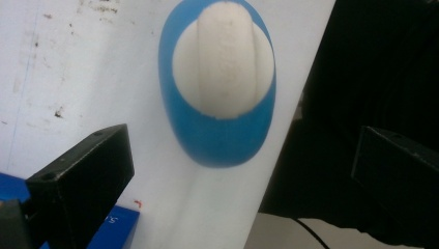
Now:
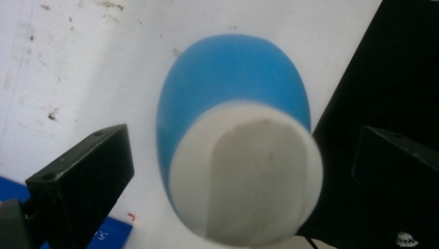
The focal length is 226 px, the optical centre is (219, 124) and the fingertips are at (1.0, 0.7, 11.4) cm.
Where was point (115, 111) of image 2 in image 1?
[116, 103]
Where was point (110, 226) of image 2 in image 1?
[118, 212]
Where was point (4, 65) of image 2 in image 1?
[12, 71]
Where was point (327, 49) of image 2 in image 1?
[299, 32]
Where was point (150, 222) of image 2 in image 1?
[157, 208]
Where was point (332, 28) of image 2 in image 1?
[302, 13]
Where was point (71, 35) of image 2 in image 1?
[72, 39]
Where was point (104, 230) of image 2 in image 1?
[113, 215]
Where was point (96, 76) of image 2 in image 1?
[97, 73]
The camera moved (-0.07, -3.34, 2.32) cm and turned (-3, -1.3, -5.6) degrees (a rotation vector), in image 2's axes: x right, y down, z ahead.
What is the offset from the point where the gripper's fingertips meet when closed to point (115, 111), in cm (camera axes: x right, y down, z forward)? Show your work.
Match in image 1: (116, 103)
Lens distortion: small
Without the rotation = (116, 103) rotated by (3, 1.3, 5.6) degrees = (124, 82)
Parallax in y = 82 - 111 = -29 px
Pixels from centre = 82 - 124 = -42 px
Depth = (focal length * move down - pixels from centre * move ahead) / parallax = (226 * (-3.34) - (-42) * 2.32) / (-29) = (-754.84 - (-97.44)) / (-29) = -657.4 / (-29) = 22.7 cm
Right of the camera ≈ -10.6 cm
Down from the camera ≈ -1.3 cm
From the fingertips = (right, down, depth) - fingertips = (-10.6, -1.3, 22.7) - (1.0, 0.7, 11.4) = (-11.6, -2.0, 11.3) cm
Between the fingers? no
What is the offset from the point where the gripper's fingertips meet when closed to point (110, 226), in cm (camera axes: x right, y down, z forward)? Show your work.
Match in image 1: (118, 212)
Lens distortion: small
Without the rotation = (118, 212) rotated by (3, 1.3, 5.6) degrees = (118, 188)
Parallax in y = 188 - 226 = -38 px
Pixels from centre = 188 - 124 = 64 px
Depth = (focal length * move down - pixels from centre * move ahead) / parallax = (226 * (-3.34) - 64 * 2.32) / (-38) = (-754.84 - 148.48) / (-38) = -903.32 / (-38) = 23.8 cm
Right of the camera ≈ -11.7 cm
Down from the camera ≈ 10.9 cm
From the fingertips = (right, down, depth) - fingertips = (-11.7, 10.9, 23.8) - (1.0, 0.7, 11.4) = (-12.7, 10.2, 12.4) cm
Between the fingers? no
